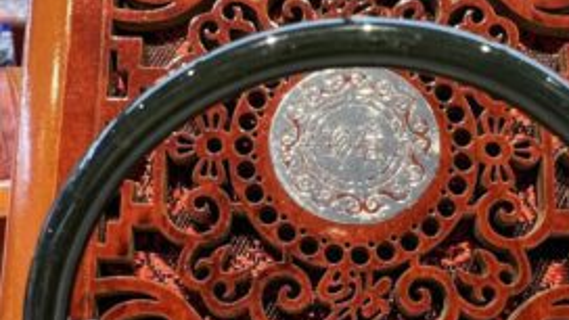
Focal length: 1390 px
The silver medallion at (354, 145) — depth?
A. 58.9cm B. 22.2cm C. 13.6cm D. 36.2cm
B. 22.2cm
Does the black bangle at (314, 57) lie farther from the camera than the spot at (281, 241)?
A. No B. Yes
A. No
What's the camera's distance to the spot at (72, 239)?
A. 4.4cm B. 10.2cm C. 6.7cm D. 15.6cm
D. 15.6cm
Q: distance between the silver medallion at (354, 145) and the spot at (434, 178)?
1.4cm
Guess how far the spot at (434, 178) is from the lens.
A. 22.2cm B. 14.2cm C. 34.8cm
A. 22.2cm
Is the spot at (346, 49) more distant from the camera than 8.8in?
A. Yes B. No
B. No
